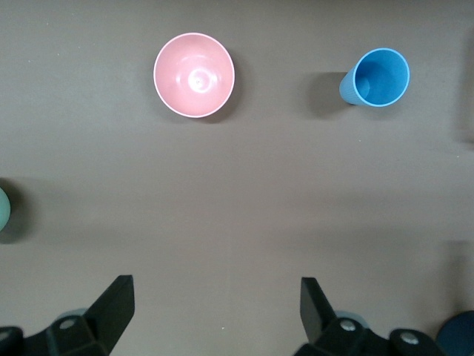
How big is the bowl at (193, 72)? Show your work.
True size ≈ 13.7 cm
Edges: (194, 33), (194, 117)
Size in pixels = 117 - 33 = 84 px
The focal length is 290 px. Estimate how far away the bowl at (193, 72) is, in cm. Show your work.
Depth = focal length · true size / size in pixels = 290 · 13.7 / 84 = 47.3 cm
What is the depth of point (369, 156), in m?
0.54
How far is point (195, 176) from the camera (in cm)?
55.8
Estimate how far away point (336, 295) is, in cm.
58.8
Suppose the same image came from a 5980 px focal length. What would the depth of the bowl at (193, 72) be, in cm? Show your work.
Depth = focal length · true size / size in pixels = 5980 · 13.7 / 84 = 975.3 cm
